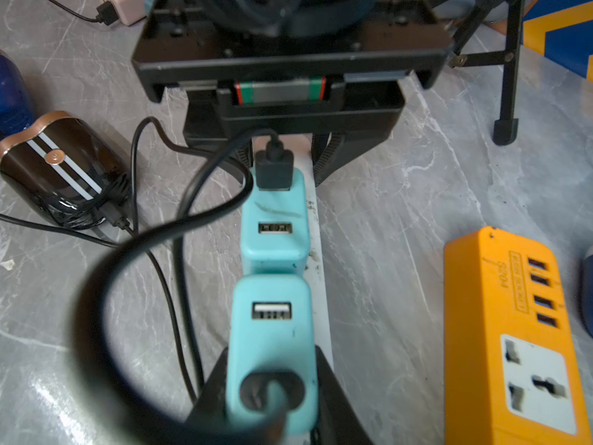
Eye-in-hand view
Which object lies further away from the lens, the table at pixel (x=386, y=230) or the teal charger at pixel (x=272, y=338)?
The table, by depth.
distance pixel (x=513, y=265) and the teal charger at pixel (x=272, y=338)
A rough figure will do.
They're about 16 centimeters apart.
For this image, is pixel (x=240, y=110) less than 12 centimeters away from the camera?
Yes
Range to pixel (x=265, y=79)? A rough figure will do.
8 centimeters.
distance from camera to pixel (x=369, y=249)? A rough figure will do.
The depth is 18 centimeters.
